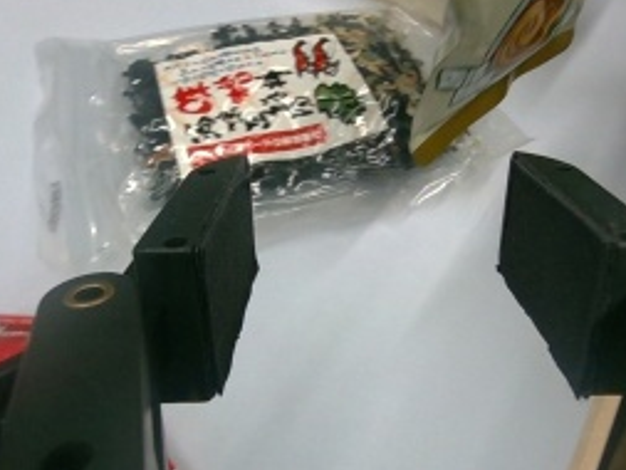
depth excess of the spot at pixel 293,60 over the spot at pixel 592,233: 26.3 centimeters
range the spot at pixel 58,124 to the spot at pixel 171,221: 27.9 centimeters
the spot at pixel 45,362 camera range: 6.4 centimeters
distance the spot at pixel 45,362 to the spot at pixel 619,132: 38.8 centimeters
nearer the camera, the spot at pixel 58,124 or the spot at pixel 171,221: the spot at pixel 171,221
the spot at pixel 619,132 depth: 35.4 centimeters
